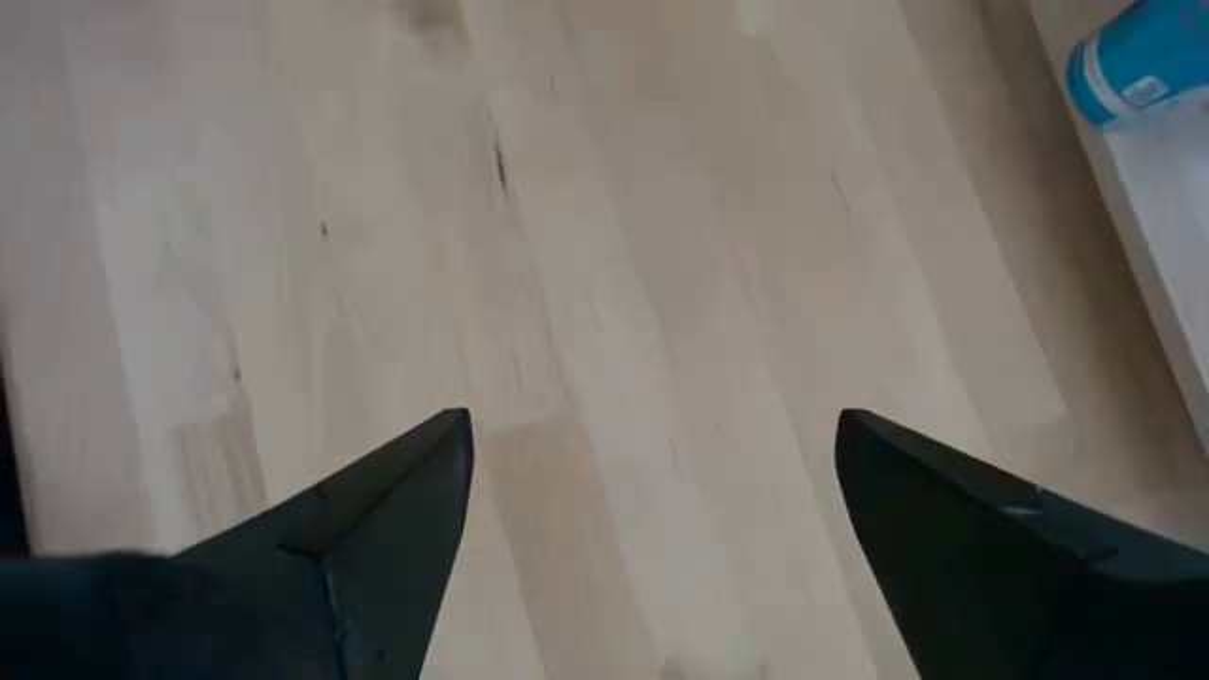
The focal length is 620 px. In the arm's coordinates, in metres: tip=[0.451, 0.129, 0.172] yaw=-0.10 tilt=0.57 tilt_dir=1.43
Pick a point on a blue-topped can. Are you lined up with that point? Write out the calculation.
Blue-topped can: at (1140, 65)
Going straight down, the gripper lands at: (614, 462)
Offset right in the image ≈ 0.217 m
Offset up in the image ≈ 0.163 m
Image right, in the arm's axes = (cos(yaw), sin(yaw)) = (cos(-0.10), sin(-0.10)) = (0.995, -0.100)
Image up, in the arm's axes = (-sin(yaw), cos(yaw)) = (0.100, 0.995)
Move = offset right * image right + offset up * image up = 0.217 * (0.995, -0.100) + 0.163 * (0.100, 0.995) = (0.232, 0.140) m
Goal = tip + move = (0.451, 0.129) + (0.232, 0.140) = (0.683, 0.269) m
Distance to move = sqrt(0.232^2 + 0.140^2) = 0.271 m
Lined up (within 0.02 m)? 0.271 >= 0.02, so no
